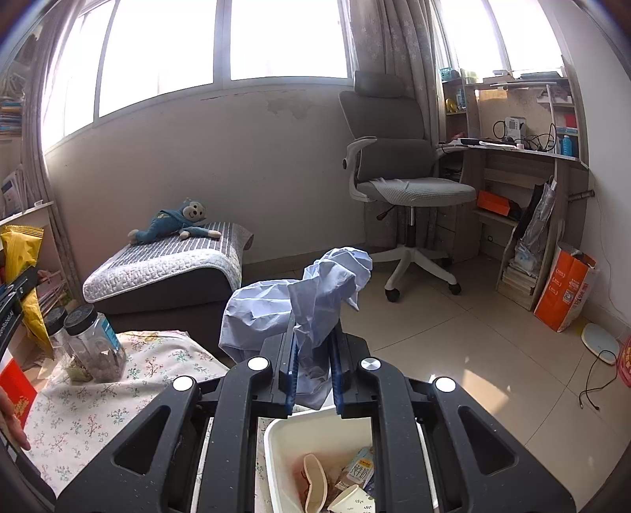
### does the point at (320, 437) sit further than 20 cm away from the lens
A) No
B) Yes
B) Yes

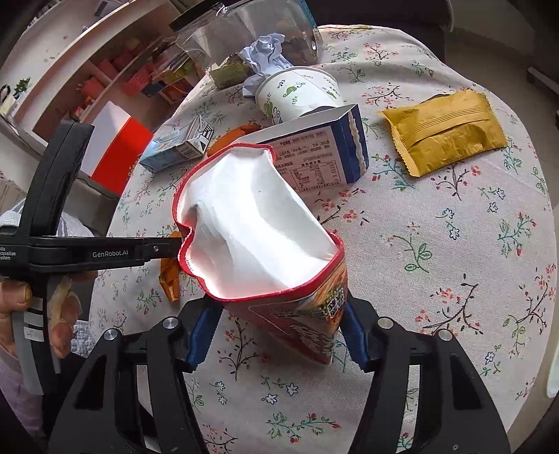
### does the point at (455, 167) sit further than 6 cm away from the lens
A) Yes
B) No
A) Yes

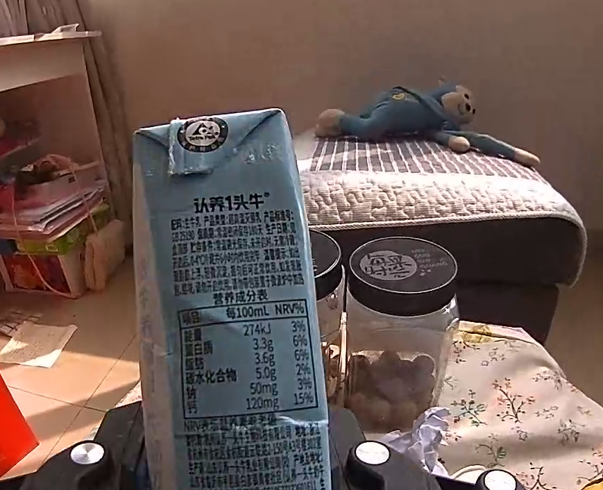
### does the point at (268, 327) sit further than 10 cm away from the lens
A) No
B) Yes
A) No

